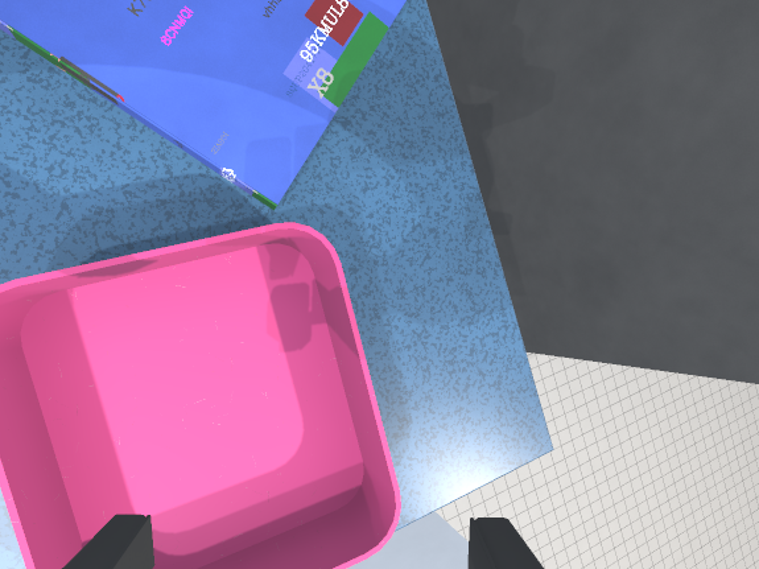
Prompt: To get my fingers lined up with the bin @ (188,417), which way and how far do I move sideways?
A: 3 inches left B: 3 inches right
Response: A

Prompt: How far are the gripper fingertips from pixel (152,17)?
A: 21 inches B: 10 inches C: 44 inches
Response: B

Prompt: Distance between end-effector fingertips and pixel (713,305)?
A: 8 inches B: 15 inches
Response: B

